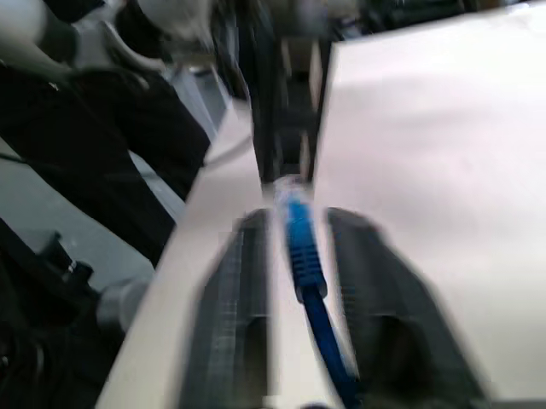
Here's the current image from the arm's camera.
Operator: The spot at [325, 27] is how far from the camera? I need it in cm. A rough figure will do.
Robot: roughly 10 centimetres
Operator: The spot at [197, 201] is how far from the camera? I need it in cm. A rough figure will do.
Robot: roughly 32 centimetres
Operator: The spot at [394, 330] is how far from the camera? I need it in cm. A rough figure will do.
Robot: roughly 6 centimetres
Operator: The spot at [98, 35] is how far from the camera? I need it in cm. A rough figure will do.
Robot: roughly 28 centimetres
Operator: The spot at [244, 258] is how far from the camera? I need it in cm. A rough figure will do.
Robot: roughly 7 centimetres
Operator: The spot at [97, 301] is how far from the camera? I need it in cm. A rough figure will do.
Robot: roughly 45 centimetres
